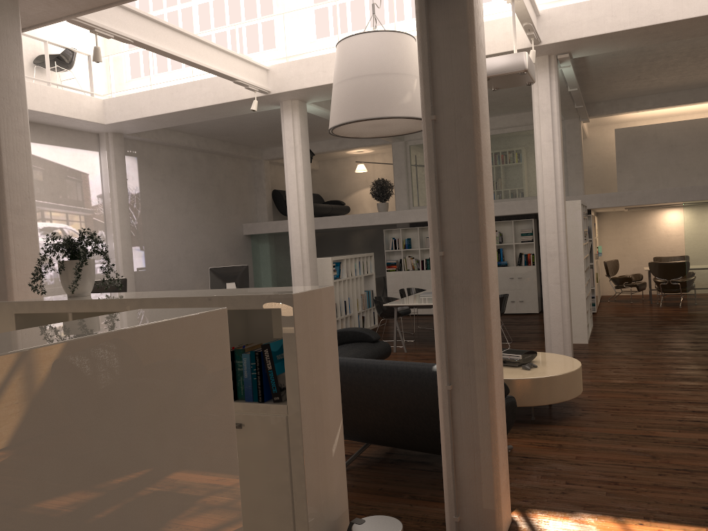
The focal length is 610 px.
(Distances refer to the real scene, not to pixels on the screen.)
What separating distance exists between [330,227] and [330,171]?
18.9 ft

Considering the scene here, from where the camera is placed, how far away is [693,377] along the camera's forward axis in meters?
8.57

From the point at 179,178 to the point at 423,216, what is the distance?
6.61 m

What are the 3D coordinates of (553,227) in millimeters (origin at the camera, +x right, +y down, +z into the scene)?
(3260, -616, 10020)

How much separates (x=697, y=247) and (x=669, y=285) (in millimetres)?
1660

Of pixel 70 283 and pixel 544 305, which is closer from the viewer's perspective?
pixel 70 283

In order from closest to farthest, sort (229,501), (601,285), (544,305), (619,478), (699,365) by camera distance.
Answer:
(229,501) < (619,478) < (699,365) < (544,305) < (601,285)

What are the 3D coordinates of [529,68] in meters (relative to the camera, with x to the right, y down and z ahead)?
(2.04, -2.29, 7.11)

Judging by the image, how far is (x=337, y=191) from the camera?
22.9 meters

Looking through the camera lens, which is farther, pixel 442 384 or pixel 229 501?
pixel 442 384

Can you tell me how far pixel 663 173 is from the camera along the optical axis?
15.5m

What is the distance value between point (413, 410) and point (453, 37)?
2.95m

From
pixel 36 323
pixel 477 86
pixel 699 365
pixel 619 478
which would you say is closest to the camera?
pixel 477 86

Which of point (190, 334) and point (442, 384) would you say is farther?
point (442, 384)

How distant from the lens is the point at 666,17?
860 centimetres

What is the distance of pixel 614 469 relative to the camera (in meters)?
5.51

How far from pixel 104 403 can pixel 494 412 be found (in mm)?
2853

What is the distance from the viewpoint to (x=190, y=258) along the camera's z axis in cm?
1662

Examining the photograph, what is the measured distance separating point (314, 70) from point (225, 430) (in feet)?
29.6

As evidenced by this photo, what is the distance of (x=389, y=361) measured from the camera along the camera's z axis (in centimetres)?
532

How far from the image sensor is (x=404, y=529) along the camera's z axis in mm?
4610

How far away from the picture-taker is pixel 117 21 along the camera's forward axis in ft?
25.8

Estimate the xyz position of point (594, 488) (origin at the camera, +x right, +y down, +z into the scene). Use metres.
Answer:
(2.01, 1.86, 5.13)
